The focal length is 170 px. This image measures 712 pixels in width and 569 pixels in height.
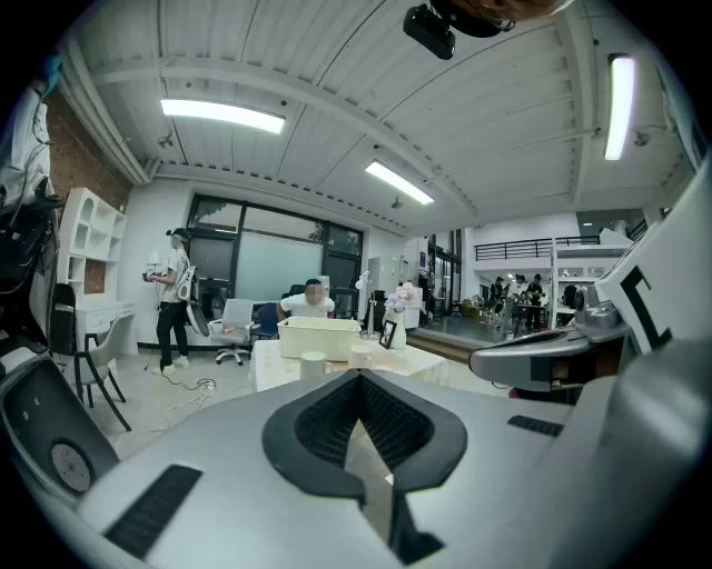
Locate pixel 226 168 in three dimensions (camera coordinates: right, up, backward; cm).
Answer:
(-206.8, 191.5, -195.4)

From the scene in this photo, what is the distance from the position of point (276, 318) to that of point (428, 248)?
16.045 ft

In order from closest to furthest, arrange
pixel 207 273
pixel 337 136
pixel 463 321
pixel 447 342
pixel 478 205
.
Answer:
pixel 337 136, pixel 207 273, pixel 478 205, pixel 447 342, pixel 463 321

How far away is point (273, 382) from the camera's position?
0.458 metres

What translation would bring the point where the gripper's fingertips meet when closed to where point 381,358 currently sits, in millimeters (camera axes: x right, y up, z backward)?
(111, -281, -644)

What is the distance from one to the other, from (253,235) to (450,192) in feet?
11.094

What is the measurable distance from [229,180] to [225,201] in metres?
0.457

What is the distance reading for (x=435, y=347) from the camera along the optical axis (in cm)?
337.5

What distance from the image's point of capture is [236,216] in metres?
2.505

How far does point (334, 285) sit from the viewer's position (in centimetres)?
365.5

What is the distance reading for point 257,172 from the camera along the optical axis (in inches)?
86.64

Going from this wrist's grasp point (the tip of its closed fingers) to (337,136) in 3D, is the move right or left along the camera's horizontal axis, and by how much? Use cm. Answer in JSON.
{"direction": "left", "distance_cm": 22.2}

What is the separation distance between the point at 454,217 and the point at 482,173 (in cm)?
140.3

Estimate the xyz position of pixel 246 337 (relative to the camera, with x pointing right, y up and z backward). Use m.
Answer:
(-1.485, -0.676, -2.005)

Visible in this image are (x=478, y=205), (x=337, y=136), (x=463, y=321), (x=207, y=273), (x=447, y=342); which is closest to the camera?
(x=337, y=136)

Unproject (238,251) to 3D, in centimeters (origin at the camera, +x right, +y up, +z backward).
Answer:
(-203.4, 62.7, -254.8)

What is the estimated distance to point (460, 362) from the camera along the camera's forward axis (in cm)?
279.7

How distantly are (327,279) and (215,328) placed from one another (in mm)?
1919

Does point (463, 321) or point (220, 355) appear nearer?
point (220, 355)

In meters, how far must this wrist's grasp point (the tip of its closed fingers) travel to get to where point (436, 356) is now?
0.835

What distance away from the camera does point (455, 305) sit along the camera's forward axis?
6307 millimetres

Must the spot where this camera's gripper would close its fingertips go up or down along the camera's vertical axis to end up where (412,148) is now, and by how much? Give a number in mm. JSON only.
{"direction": "up", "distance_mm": 1717}

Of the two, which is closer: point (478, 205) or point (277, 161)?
point (277, 161)

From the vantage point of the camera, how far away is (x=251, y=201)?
2.584m

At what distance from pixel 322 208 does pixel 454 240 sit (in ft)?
17.016

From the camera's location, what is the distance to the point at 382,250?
3.919 m
